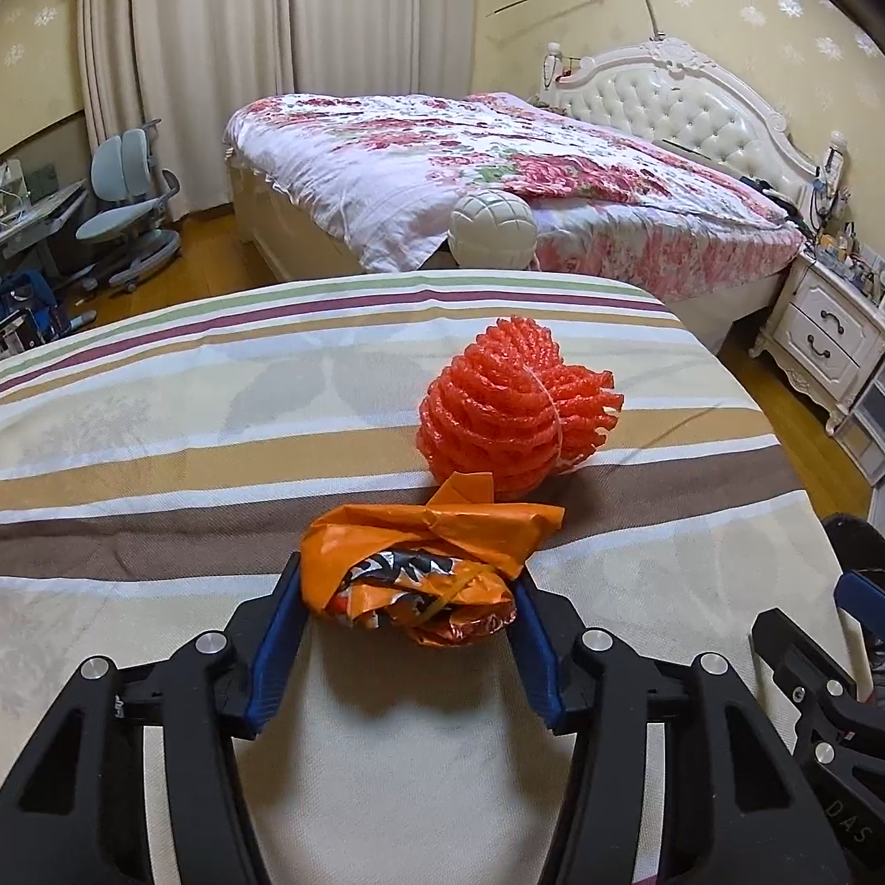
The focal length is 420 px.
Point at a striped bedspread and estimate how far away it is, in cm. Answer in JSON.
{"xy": [103, 489], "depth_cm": 14.6}
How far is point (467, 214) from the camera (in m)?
0.348
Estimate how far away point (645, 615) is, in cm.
11.4
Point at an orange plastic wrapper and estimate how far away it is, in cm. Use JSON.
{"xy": [429, 570], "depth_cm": 8.9}
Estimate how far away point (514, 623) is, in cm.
9.2
